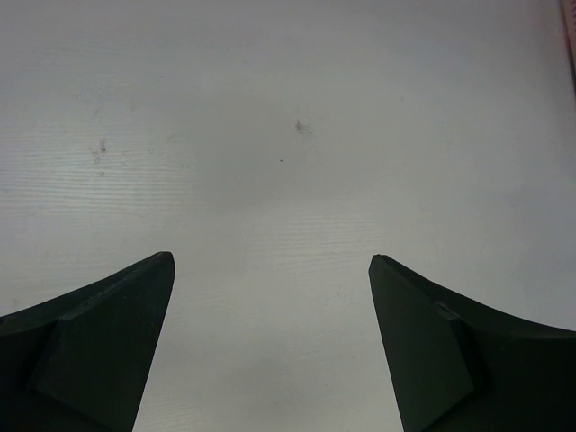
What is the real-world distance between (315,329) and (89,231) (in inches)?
8.92

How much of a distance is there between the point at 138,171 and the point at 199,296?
0.12 metres

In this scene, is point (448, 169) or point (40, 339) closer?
point (40, 339)

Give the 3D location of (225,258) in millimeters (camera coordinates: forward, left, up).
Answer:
(330, 55, -35)

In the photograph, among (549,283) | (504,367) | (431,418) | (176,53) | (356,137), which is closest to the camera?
(504,367)

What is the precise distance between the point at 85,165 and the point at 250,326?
0.673 ft

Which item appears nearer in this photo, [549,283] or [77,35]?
[77,35]

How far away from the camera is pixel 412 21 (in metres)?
0.44

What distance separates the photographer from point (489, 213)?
1.457 feet

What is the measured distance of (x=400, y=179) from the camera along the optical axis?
15.98 inches

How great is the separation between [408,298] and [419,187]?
0.34 metres

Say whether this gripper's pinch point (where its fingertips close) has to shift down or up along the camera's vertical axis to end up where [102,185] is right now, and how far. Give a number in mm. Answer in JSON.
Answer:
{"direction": "up", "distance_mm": 48}

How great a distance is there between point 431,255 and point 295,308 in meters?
0.18

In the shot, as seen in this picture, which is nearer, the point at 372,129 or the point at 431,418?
the point at 431,418

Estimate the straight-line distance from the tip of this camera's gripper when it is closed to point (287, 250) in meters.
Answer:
0.20

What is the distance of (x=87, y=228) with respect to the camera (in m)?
0.29

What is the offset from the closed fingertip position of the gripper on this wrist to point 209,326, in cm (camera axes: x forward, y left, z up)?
(16.9, 6.3, -7.8)

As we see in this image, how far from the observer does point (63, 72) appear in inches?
11.93

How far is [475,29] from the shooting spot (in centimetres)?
47.4

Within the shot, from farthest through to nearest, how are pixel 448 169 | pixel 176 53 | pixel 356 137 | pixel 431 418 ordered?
1. pixel 448 169
2. pixel 356 137
3. pixel 176 53
4. pixel 431 418

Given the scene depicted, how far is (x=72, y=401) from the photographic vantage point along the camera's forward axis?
80 millimetres

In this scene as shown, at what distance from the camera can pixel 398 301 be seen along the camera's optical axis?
11.3cm

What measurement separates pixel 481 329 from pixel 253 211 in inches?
11.26

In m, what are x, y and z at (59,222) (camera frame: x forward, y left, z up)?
(0.289, 0.186, -0.001)

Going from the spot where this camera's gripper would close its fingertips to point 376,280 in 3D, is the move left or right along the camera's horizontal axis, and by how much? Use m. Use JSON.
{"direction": "right", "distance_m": 0.042}

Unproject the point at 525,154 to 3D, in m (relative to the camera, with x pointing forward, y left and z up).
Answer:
(0.479, -0.331, 0.092)

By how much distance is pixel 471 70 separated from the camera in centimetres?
46.3
